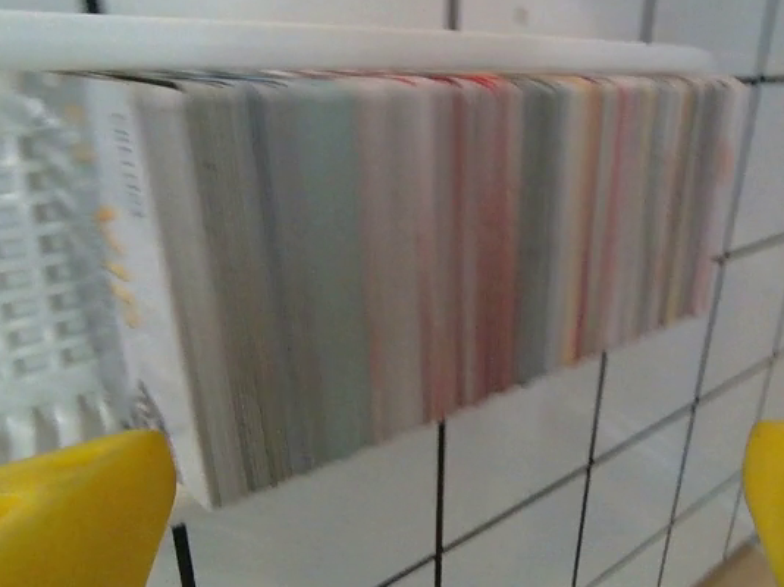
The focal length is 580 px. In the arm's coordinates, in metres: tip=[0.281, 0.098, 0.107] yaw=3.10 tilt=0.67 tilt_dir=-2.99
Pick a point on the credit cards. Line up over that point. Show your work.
Credit cards: at (441, 264)
Spot straight below the gripper: (338, 357)
Error right in the picture ~ 0.027 m
Error up in the picture ~ 0.014 m
Picture right, in the arm's axes = (cos(yaw), sin(yaw)) = (cos(3.10), sin(3.10)) = (-0.999, 0.042)
Picture up, in the arm's axes = (-sin(yaw), cos(yaw)) = (-0.042, -0.999)
Move = error right * picture right + error up * picture up = 0.027 * (-0.999, 0.042) + 0.014 * (-0.042, -0.999) = (-0.028, -0.013) m
New position = tip + move = (0.281, 0.098) + (-0.028, -0.013) = (0.253, 0.085) m
Length of the move = sqrt((-0.028)**2 + (-0.013)**2) = 0.031 m
Lined up before moving (within 0.02 m)? 0.031 >= 0.02, so no
